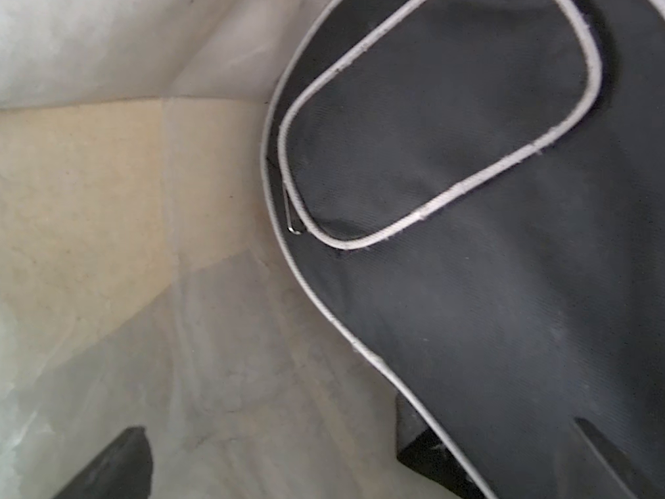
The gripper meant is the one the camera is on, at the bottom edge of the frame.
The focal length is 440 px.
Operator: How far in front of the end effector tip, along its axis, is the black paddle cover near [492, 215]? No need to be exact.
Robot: Approx. 0.11m.
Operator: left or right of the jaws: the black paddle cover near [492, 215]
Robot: From what I can see, right.
